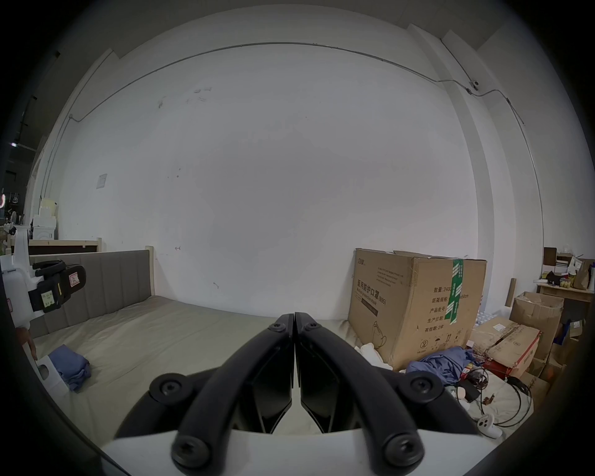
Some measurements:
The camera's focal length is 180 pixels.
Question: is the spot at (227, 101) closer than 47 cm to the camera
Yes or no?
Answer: No

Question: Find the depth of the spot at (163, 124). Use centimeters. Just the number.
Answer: 110.7

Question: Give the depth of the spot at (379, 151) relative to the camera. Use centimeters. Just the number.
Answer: 113.7

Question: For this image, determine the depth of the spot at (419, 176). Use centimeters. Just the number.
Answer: 113.9

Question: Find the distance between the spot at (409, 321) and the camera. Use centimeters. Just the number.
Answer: 51.0

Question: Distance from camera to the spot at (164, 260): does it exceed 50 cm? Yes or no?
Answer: Yes

